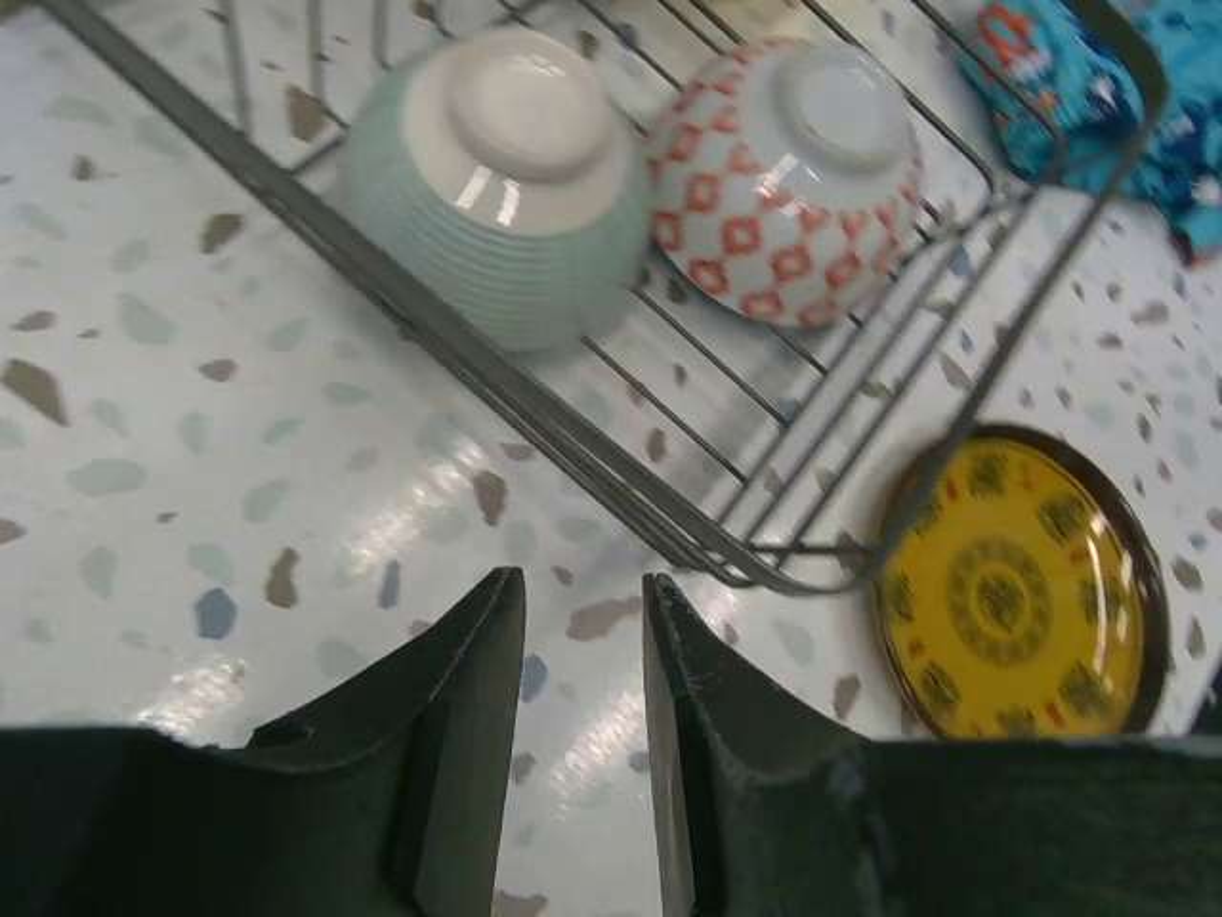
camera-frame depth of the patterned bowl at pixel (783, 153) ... 25.0 centimetres.
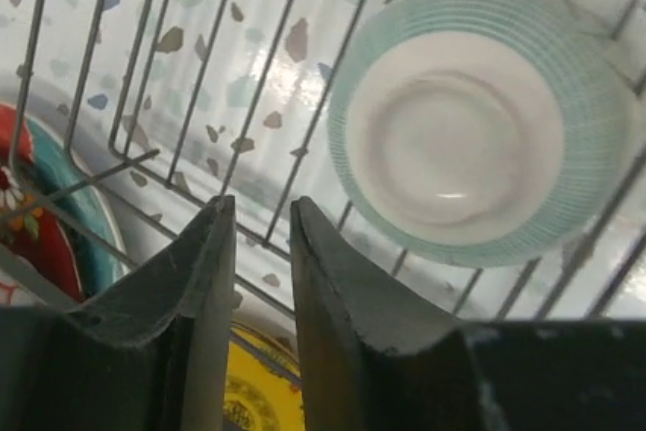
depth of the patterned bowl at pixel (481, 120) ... 17.8 centimetres.
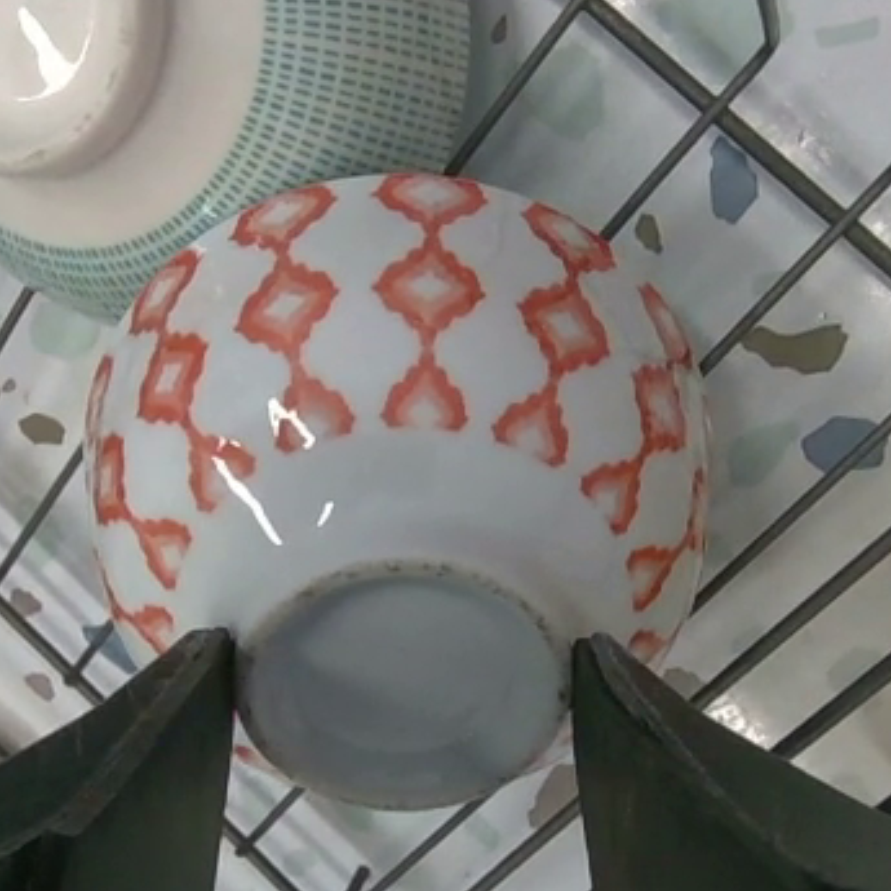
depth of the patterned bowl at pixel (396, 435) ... 14.2 centimetres.
